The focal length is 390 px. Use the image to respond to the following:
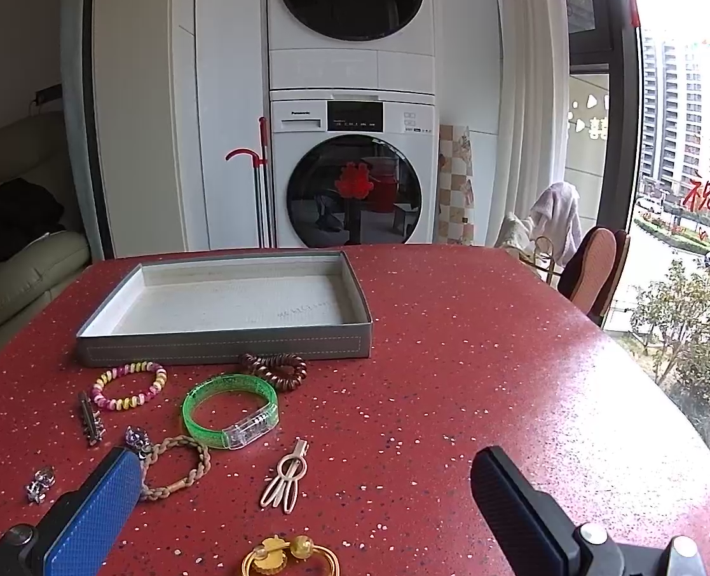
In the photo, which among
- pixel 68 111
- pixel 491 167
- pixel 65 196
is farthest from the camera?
pixel 491 167

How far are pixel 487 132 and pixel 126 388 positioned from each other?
5.407ft

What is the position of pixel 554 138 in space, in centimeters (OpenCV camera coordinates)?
(64.2, -48.8, 106.8)

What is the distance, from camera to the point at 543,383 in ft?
1.10

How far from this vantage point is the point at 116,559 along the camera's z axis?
0.15 m

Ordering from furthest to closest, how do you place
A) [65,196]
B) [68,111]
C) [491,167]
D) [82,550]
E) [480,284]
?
[491,167]
[65,196]
[68,111]
[480,284]
[82,550]

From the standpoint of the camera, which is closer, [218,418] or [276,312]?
[218,418]

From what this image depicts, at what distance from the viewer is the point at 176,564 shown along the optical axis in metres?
0.16

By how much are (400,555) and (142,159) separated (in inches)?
46.62

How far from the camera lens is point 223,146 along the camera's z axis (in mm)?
1316

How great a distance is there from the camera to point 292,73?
121.3 centimetres

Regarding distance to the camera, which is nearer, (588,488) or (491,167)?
(588,488)

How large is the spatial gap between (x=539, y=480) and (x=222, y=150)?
4.616 ft

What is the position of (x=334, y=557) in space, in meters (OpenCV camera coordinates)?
(-0.007, 0.139, 0.169)

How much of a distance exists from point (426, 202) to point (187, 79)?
971 mm

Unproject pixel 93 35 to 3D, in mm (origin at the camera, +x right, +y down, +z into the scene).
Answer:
(-741, -819, 808)

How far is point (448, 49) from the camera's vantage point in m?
1.36

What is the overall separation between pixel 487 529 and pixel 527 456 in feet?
0.25

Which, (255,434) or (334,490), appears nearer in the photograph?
(334,490)

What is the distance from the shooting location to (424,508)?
0.699ft

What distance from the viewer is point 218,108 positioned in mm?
1256

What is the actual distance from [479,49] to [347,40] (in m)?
0.59

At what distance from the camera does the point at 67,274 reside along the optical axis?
3.097 ft
